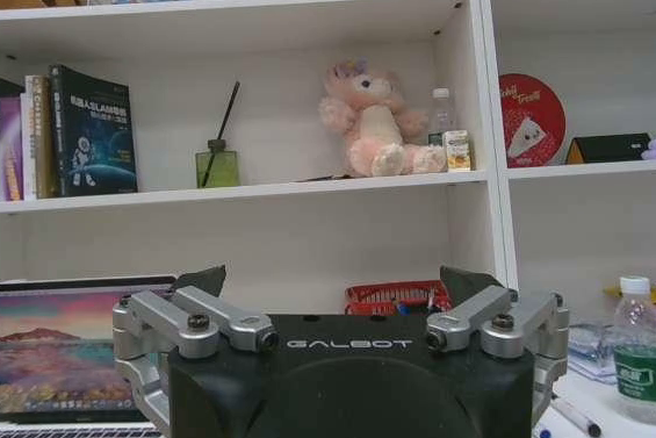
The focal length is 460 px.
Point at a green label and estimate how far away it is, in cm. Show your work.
Pixel: (643, 365)
Endpoints: (644, 345), (644, 400)
Size in the image = 400 - 345 = 55 px
True size ≈ 6.7 cm
Distance from the camera = focal length * true size / size in the image = 460 * 6.7 / 55 = 56.0 cm
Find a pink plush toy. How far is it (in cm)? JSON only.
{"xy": [365, 109], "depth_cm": 93.1}
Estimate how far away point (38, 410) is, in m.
0.659
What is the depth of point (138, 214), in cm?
101.5
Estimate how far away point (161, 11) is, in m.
0.811
